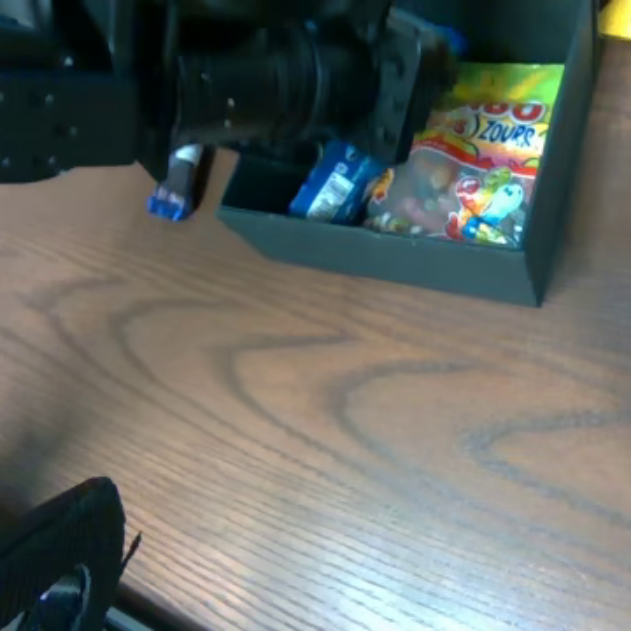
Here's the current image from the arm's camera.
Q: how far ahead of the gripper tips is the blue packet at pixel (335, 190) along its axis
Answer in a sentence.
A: Depth-wise, along the approach, the blue packet at pixel (335, 190) lies in front of the fingers by 12.7 in.
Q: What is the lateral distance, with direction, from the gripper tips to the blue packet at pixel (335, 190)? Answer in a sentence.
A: The left-right offset of the blue packet at pixel (335, 190) with respect to the end effector is 1.6 in left.
